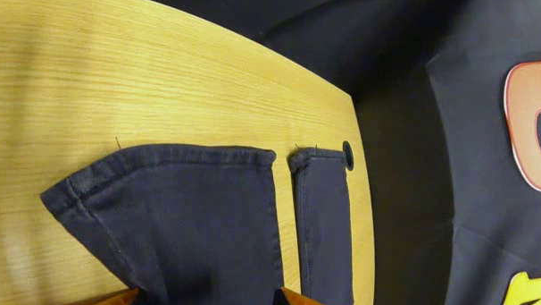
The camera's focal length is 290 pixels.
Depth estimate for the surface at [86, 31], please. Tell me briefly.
Its depth is about 13.1 cm.

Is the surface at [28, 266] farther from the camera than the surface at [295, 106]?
No

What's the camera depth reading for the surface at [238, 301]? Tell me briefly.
Its depth is about 17.5 cm.

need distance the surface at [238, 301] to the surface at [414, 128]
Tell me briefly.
The distance is about 51.4 cm.

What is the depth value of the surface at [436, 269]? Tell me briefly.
Looks like 46.6 cm.

